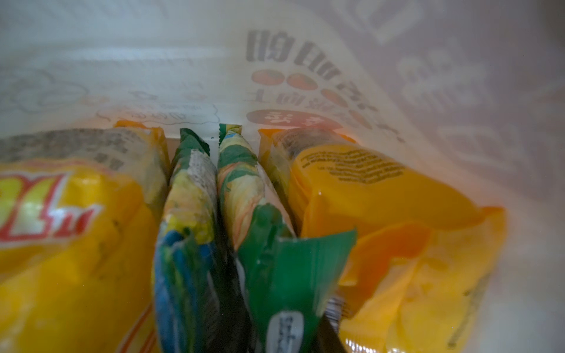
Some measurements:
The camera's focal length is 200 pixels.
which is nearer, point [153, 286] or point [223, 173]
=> Point [153, 286].
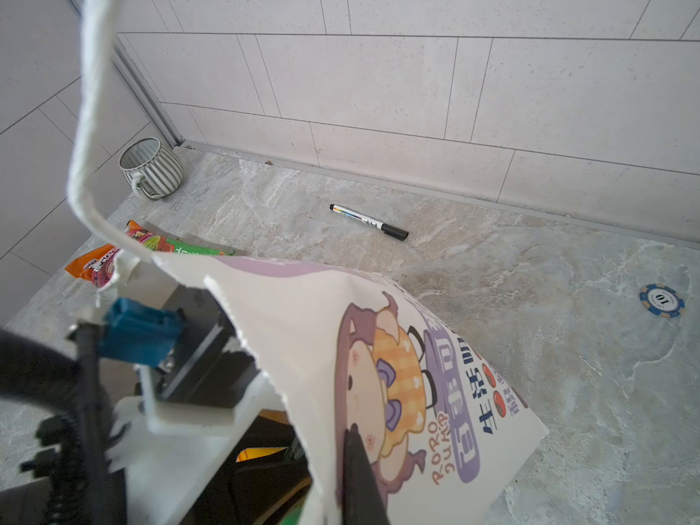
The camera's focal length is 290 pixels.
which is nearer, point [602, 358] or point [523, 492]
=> Point [523, 492].
